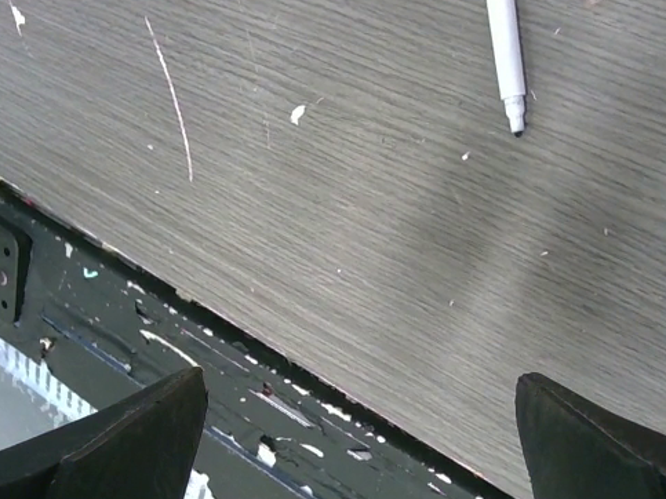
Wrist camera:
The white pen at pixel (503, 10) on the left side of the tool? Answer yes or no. no
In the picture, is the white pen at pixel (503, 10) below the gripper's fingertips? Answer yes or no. No.
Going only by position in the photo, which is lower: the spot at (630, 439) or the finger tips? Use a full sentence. In the photo, the spot at (630, 439) appears lower than the finger tips.
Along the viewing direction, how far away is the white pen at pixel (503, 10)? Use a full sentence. From where the picture was taken, the white pen at pixel (503, 10) is about 18.9 centimeters away.
